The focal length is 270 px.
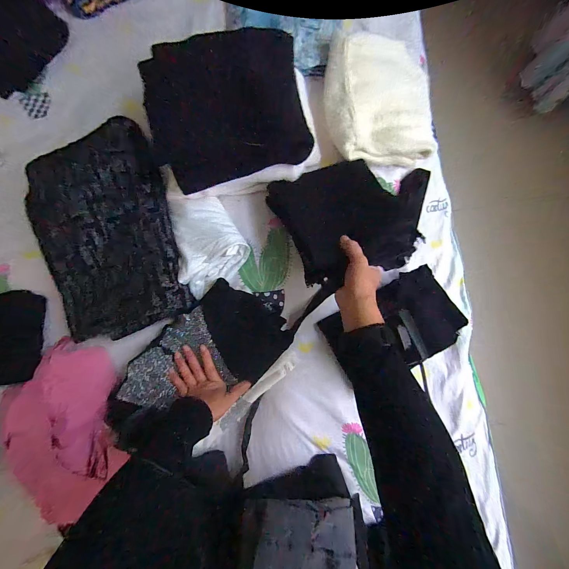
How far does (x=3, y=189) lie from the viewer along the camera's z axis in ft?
2.29

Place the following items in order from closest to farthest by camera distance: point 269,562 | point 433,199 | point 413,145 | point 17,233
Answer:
point 269,562, point 413,145, point 433,199, point 17,233

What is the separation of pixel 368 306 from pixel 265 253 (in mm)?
253

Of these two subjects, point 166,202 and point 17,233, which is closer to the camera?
point 166,202

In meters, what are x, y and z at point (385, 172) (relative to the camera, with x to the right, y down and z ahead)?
(0.214, -0.238, 0.581)

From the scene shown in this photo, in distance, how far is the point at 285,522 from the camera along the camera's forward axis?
0.45 m

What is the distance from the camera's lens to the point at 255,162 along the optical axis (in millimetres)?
500

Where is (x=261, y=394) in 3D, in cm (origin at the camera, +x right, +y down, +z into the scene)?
(-4.5, 21.9, 54.6)

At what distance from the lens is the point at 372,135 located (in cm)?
53.0

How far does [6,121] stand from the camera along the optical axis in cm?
64.0

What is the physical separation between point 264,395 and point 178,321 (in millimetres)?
224

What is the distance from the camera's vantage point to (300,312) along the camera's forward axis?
54.4 centimetres

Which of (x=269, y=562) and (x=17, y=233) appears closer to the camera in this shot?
(x=269, y=562)

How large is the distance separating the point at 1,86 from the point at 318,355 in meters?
0.94

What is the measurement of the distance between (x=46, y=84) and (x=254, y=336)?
0.77 metres

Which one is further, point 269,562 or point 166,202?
point 166,202

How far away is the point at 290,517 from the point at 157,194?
24.87 inches

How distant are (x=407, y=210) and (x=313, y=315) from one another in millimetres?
303

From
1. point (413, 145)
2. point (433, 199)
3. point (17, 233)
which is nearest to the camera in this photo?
point (413, 145)

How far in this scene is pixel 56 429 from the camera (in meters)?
0.48

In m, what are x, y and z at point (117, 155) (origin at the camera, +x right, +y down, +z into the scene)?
(-0.326, -0.252, 0.533)

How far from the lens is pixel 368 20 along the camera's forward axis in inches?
23.69

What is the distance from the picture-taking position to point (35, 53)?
0.63m
